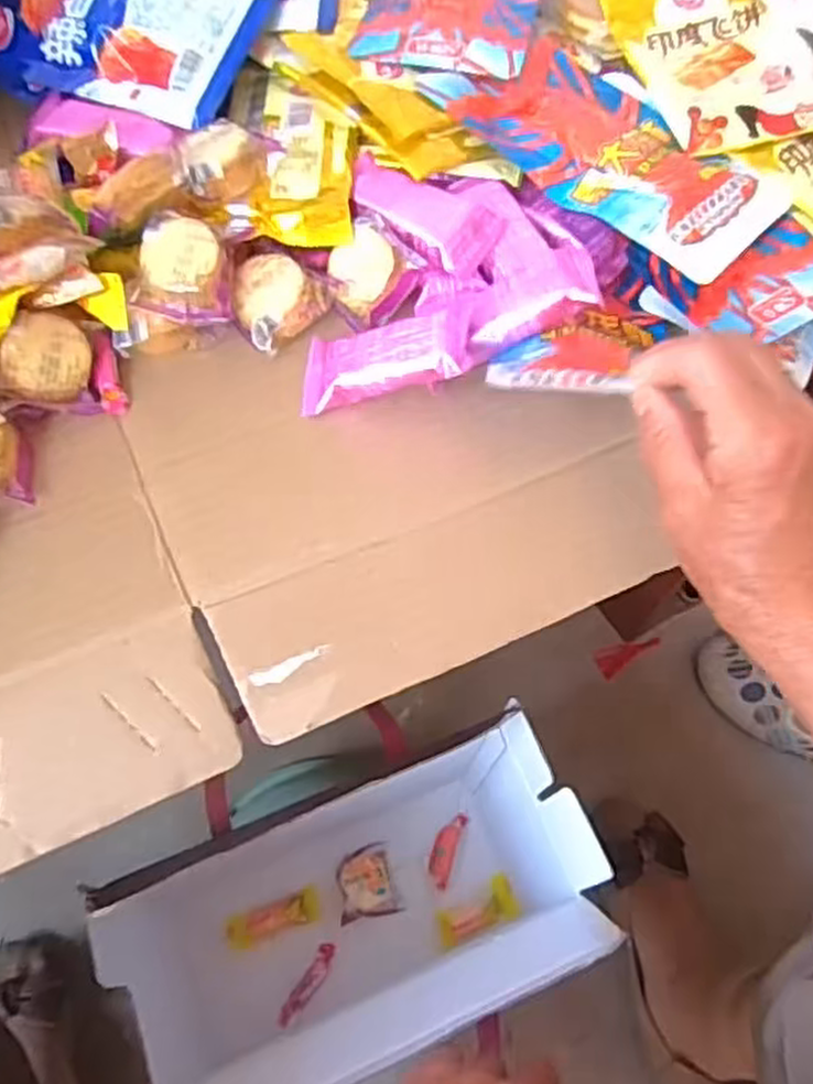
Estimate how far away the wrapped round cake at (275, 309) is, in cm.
42.7
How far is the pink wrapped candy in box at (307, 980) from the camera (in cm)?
62.7
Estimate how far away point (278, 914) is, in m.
0.643
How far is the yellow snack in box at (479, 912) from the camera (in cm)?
65.0
